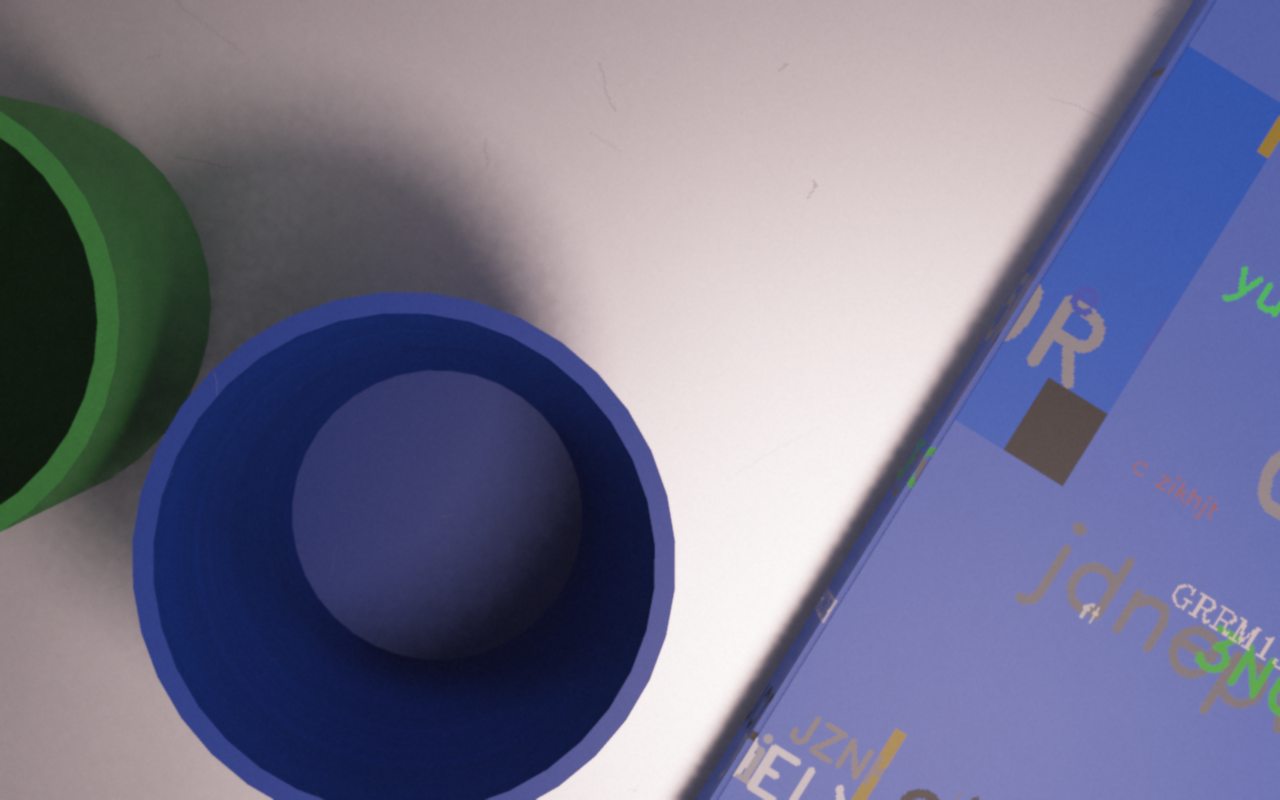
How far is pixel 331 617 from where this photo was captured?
0.571 m

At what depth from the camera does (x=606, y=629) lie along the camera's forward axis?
521mm

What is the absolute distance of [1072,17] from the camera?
572 mm

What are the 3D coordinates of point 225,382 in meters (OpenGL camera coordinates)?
(-0.059, 0.002, -0.488)

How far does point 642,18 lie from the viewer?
0.572 m

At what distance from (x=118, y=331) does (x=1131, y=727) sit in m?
0.185

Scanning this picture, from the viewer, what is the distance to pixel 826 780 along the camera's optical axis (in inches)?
21.96

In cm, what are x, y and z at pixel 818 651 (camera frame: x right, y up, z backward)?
(2.9, -4.1, -55.7)

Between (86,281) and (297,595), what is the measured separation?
64mm

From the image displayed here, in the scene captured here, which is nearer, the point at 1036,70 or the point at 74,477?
the point at 74,477

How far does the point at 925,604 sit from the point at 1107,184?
0.074 metres

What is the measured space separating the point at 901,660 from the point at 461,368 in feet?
0.284

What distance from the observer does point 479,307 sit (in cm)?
48.8

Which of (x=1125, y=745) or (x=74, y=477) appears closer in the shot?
(x=74, y=477)

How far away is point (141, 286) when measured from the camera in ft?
1.626

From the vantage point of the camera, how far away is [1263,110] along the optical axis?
0.552 meters

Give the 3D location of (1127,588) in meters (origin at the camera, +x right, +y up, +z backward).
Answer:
(0.079, -0.031, -0.556)

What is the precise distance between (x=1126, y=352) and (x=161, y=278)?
0.156 m

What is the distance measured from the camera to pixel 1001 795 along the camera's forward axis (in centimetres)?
55.8

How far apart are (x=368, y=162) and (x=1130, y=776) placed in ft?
0.531
